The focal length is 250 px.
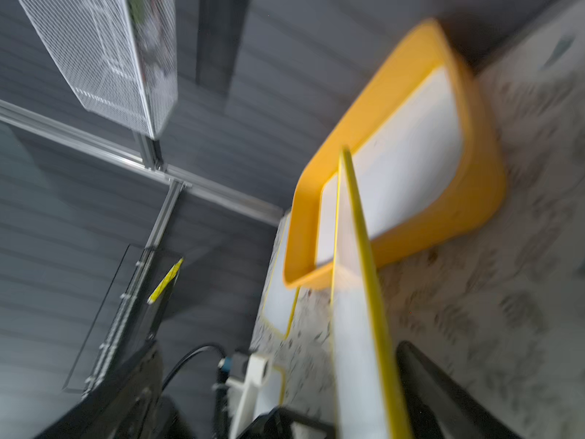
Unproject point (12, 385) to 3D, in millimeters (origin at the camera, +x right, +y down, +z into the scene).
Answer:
(-647, 358, 539)

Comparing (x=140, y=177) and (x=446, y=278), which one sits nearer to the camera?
(x=446, y=278)

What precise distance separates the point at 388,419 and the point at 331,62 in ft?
1.242

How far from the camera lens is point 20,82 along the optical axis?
537 millimetres

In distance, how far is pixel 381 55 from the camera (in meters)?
0.321

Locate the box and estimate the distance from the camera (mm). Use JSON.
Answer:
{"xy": [484, 190], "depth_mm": 208}

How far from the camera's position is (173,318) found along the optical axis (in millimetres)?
724

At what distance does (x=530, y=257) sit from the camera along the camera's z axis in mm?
191

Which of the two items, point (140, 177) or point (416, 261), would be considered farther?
point (140, 177)

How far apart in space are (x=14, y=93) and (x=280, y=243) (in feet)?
2.539

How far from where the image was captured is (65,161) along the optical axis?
688mm

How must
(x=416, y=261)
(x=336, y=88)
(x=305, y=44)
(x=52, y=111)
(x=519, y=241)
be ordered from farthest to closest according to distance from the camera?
1. (x=52, y=111)
2. (x=336, y=88)
3. (x=305, y=44)
4. (x=416, y=261)
5. (x=519, y=241)

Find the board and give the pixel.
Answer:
(355, 342)

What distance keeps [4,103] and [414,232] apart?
1005 millimetres

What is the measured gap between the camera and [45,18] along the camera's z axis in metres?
0.280

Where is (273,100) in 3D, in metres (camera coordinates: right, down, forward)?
(-0.036, -0.197, 0.431)

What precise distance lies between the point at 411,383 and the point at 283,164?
551 mm

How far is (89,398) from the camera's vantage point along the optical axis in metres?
0.068

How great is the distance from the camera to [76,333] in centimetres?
61.1
